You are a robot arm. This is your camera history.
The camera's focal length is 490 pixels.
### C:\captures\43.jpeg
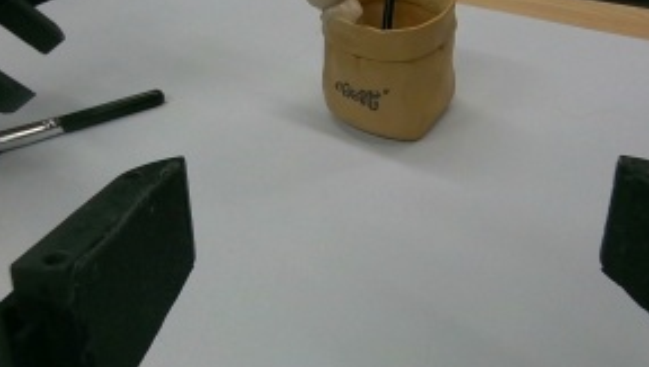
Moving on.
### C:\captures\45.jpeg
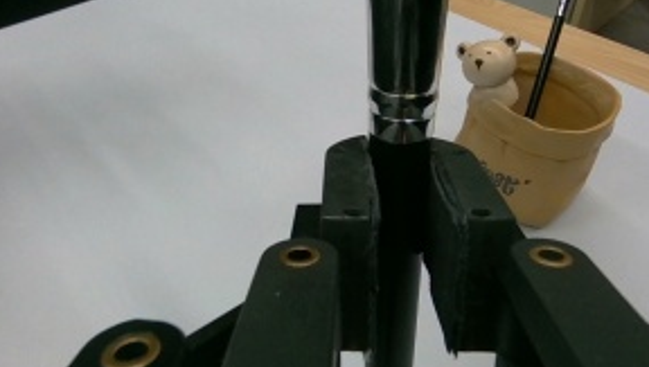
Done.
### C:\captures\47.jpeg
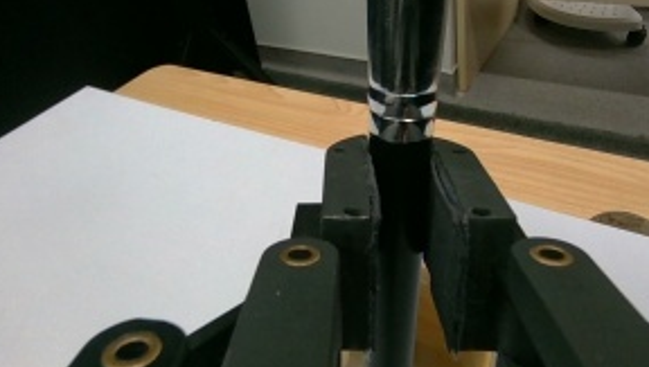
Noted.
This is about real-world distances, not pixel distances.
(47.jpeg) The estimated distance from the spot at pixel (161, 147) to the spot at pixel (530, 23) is 1.769m.
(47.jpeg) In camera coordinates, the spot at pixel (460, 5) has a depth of 1.337m.
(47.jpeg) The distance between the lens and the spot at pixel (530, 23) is 1.816m.
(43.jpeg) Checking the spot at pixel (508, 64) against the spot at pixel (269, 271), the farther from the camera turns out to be the spot at pixel (508, 64).
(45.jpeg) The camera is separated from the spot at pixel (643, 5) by 1.670m.
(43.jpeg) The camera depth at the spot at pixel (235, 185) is 0.295m.
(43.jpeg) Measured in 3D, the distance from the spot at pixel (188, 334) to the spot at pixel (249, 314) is 0.028m.
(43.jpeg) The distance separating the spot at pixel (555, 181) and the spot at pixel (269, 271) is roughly 0.158m.
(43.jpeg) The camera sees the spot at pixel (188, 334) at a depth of 0.227m.
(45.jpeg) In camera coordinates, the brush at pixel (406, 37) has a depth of 0.069m.
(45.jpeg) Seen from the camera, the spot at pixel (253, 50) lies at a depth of 0.444m.
